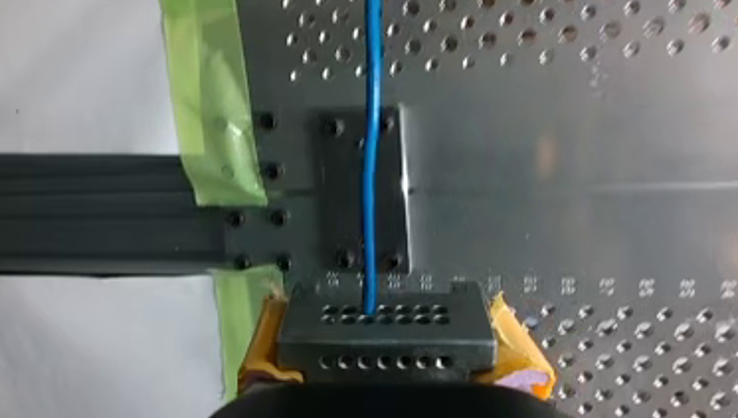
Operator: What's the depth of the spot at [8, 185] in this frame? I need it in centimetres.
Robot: Roughly 42.6 cm.
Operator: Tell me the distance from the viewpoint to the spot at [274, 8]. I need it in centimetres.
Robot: Roughly 34.7 cm.
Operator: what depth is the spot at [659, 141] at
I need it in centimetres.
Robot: Roughly 30.4 cm.
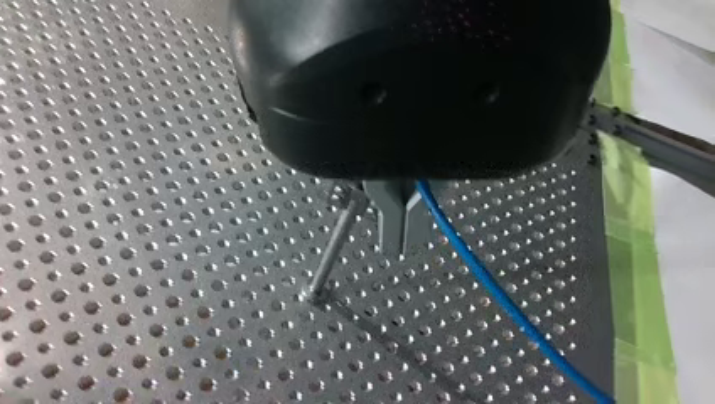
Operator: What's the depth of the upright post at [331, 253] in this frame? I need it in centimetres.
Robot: Roughly 30.3 cm.
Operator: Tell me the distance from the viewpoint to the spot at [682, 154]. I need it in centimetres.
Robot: Roughly 55.9 cm.
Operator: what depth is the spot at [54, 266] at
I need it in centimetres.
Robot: Roughly 31.1 cm.
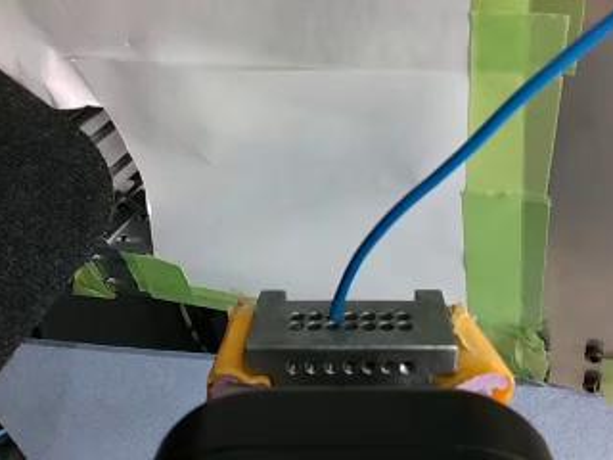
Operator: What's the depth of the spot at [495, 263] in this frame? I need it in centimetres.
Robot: Roughly 32.3 cm.
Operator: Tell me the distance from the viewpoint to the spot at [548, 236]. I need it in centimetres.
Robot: Roughly 29.5 cm.
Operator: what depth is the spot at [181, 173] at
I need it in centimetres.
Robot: Roughly 41.9 cm.
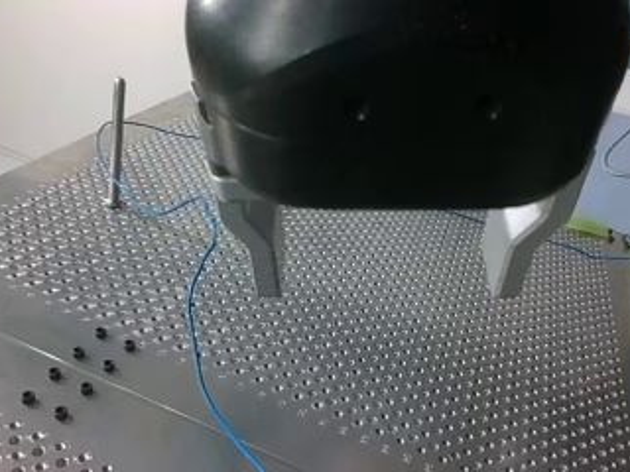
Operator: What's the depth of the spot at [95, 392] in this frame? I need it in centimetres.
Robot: Roughly 50.1 cm.
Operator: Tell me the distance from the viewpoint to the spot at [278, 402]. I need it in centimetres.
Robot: Roughly 53.4 cm.
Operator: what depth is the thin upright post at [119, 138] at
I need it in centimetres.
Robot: Roughly 69.1 cm.
